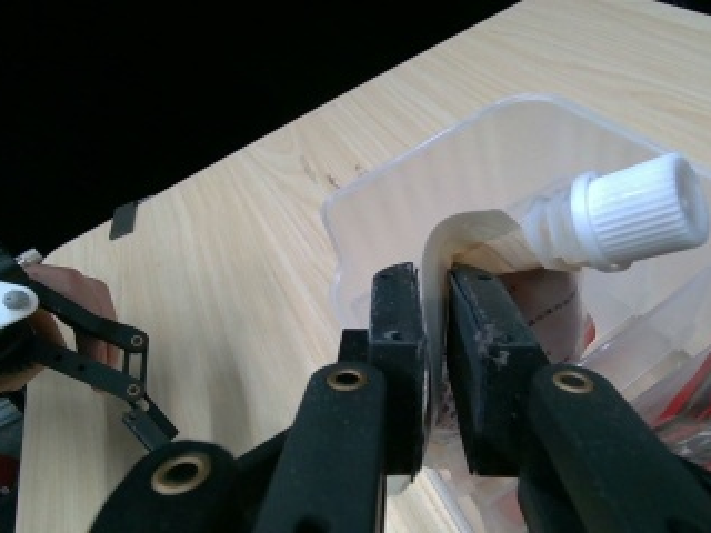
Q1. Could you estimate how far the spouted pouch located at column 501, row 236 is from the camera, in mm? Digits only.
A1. 98

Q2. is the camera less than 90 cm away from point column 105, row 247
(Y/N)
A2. Y

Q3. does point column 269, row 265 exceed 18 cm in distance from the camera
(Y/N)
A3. Y

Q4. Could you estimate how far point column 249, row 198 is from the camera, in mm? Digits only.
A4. 414

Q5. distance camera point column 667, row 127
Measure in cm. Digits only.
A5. 31.7

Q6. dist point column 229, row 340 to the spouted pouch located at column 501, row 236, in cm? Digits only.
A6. 25.1

